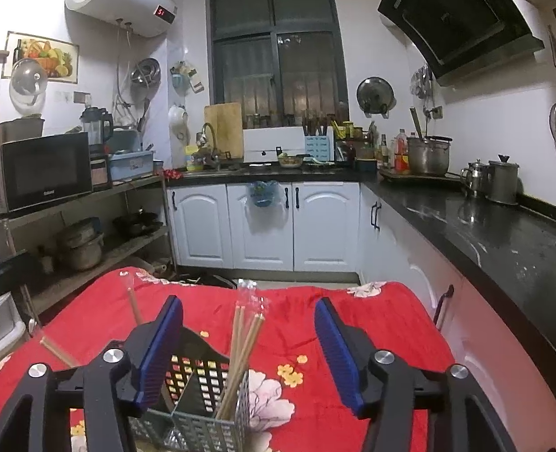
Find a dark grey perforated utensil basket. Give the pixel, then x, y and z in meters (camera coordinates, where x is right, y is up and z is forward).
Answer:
[206,437], at (-0.065, -0.210, 0.205)

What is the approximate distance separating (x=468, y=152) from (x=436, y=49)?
0.567 meters

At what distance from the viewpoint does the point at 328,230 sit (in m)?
1.680

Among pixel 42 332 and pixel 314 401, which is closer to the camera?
pixel 314 401

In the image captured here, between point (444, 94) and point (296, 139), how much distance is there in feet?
3.878

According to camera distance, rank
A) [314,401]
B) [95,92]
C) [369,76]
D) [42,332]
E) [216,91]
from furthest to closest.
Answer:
[216,91], [369,76], [95,92], [42,332], [314,401]

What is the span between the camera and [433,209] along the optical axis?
0.663 metres

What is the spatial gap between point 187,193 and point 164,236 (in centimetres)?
35.6

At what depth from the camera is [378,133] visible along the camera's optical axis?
1.940m

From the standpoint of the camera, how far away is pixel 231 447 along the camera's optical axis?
8.19 inches

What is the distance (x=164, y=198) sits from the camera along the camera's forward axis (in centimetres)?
171.7

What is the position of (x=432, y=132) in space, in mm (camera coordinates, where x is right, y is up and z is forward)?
(1072, 639, 1576)

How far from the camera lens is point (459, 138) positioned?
1226 mm

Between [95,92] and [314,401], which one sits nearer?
[314,401]

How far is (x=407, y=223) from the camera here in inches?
29.98

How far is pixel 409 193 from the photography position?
0.915 metres

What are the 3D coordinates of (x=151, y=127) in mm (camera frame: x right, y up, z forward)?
(-975, 789, 1882)

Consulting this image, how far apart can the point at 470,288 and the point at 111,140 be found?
1767mm

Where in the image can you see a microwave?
(46, 172)
